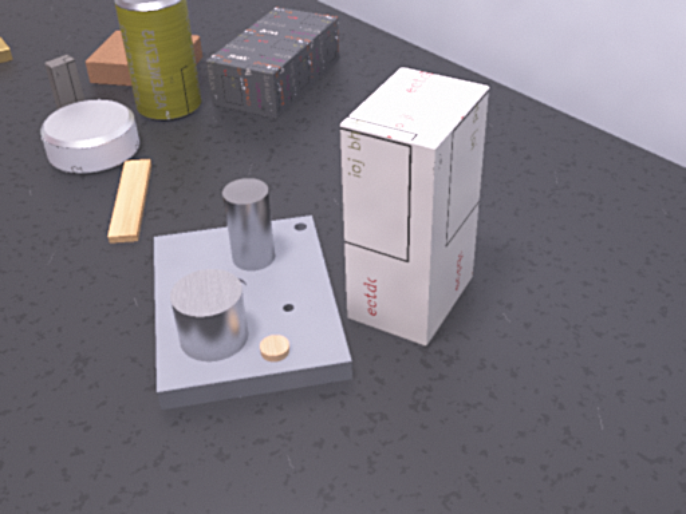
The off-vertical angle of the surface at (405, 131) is 89°.
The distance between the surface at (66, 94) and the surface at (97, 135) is 11 centimetres.
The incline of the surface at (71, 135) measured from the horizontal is 2°.
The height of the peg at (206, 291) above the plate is 4 centimetres.
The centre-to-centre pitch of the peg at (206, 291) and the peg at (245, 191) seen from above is 9 centimetres.
